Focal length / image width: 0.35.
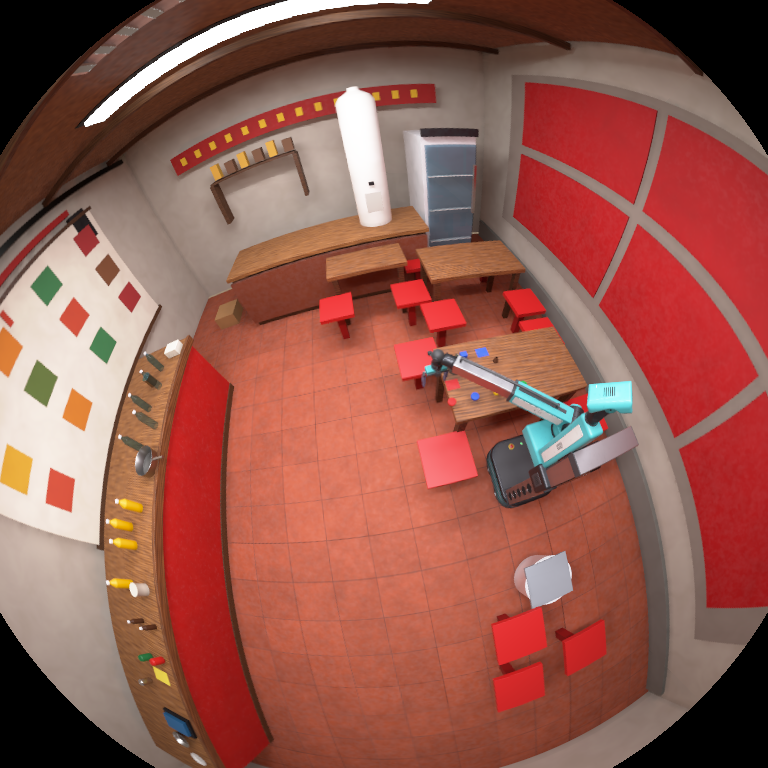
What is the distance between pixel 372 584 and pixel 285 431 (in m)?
1.70

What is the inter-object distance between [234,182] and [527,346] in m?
4.25

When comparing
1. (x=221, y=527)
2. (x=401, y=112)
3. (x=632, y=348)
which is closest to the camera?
(x=632, y=348)

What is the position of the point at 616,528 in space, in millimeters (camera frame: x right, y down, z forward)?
(2225, 1383, 1622)

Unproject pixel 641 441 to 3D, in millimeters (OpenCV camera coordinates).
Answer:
(2364, 528, 1625)

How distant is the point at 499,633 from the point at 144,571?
2.57 meters

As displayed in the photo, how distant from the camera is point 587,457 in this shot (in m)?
0.90

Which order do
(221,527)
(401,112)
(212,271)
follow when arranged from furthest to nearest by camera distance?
1. (212,271)
2. (401,112)
3. (221,527)

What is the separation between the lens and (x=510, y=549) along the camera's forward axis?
1788 millimetres

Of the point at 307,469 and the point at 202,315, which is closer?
the point at 307,469

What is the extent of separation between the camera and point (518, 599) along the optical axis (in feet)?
5.04

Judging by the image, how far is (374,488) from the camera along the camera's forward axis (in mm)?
2234

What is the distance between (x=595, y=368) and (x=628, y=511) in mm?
1535

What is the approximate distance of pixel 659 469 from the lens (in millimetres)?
1375

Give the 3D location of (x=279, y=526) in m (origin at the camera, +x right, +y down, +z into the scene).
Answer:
(-0.967, 1.318, 2.123)

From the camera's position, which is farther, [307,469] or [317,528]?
[307,469]

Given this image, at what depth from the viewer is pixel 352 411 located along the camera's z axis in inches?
104.23

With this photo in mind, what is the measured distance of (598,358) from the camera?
2.15 m

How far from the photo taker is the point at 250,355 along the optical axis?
3242mm

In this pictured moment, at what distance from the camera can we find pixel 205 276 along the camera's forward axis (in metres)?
3.86

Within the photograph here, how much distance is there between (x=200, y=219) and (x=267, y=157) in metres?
1.45

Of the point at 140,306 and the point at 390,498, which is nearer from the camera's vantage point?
the point at 390,498

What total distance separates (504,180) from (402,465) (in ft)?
12.72
